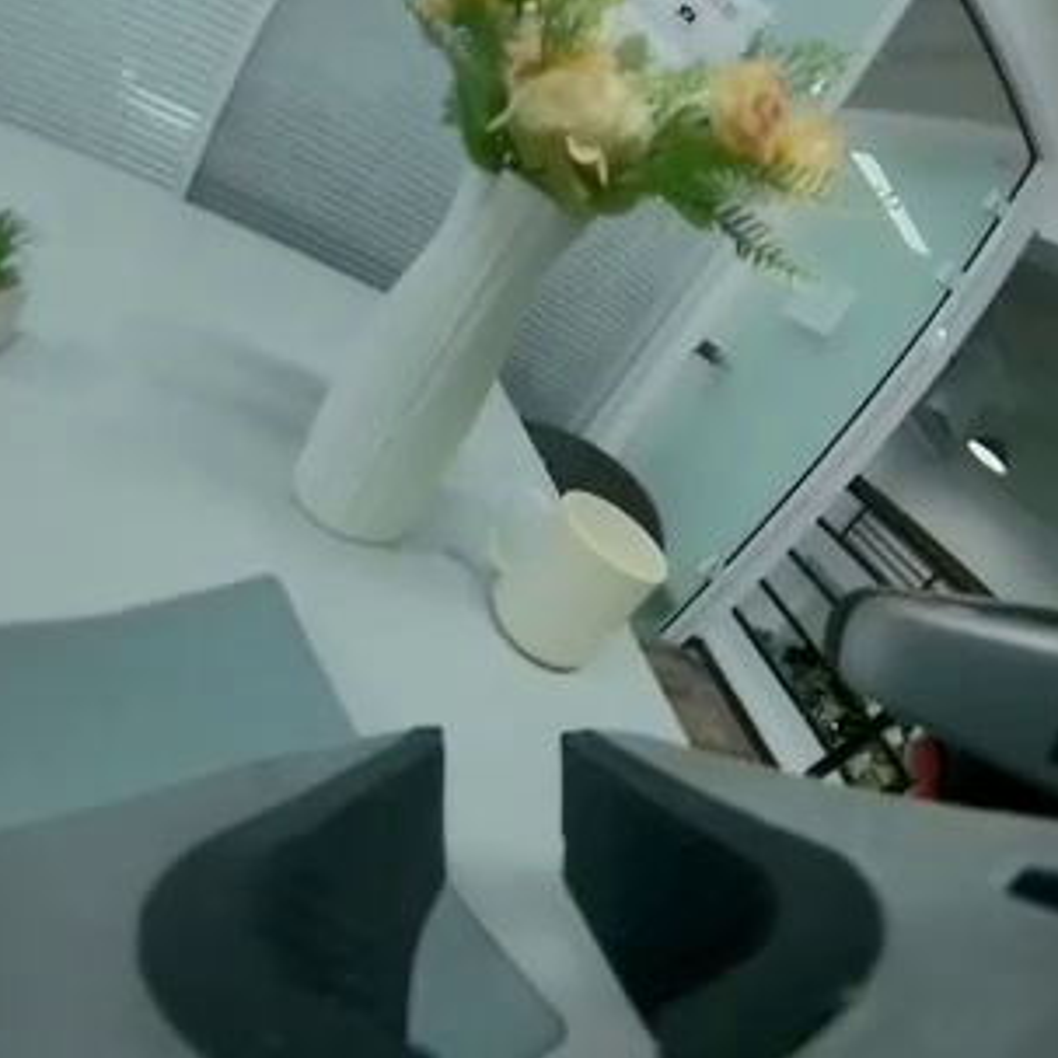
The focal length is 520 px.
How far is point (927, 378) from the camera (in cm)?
150.9
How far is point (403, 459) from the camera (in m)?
0.305
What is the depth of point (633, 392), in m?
1.344
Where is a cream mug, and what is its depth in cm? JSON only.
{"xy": [570, 560], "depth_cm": 30.7}
